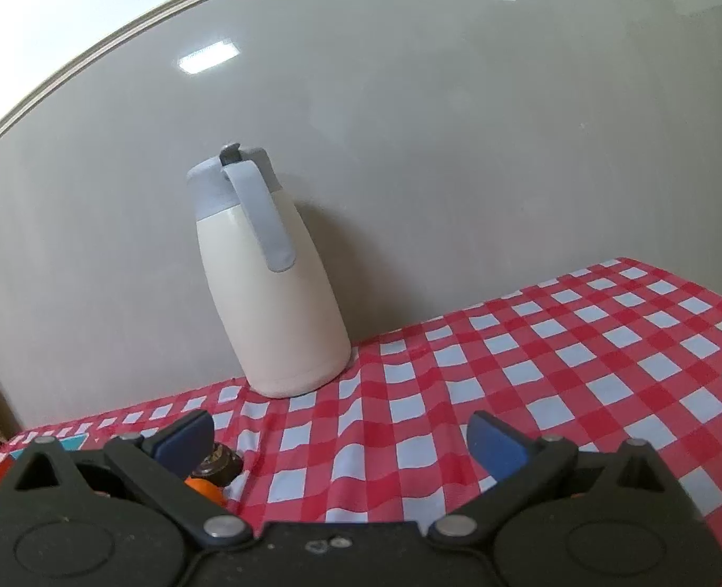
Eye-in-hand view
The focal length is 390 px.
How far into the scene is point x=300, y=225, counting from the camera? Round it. 39 cm.
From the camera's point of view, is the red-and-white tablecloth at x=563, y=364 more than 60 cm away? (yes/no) No.
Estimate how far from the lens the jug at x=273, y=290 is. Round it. 36 cm.
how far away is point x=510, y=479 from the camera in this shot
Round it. 7 cm.
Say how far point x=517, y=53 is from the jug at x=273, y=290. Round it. 44 cm.
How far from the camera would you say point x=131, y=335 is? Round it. 51 cm.
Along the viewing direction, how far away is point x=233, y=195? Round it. 34 cm.
